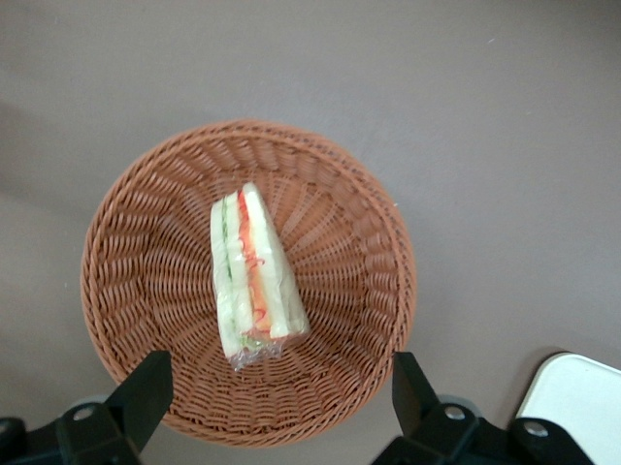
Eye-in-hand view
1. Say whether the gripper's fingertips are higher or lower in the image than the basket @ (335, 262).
lower
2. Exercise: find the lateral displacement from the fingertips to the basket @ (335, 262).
right: 35 millimetres
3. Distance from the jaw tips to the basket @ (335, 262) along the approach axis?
204 millimetres
